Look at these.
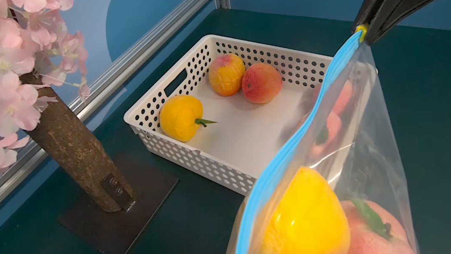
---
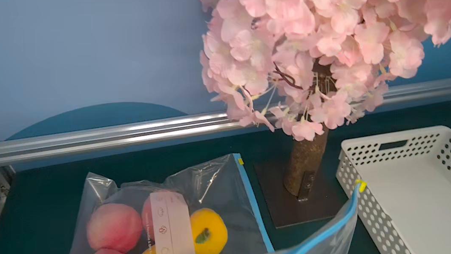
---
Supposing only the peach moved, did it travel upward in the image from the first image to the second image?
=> no
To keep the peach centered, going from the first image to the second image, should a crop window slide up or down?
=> down
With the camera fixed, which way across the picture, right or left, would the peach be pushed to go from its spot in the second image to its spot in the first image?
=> right
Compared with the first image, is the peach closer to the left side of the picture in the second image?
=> yes
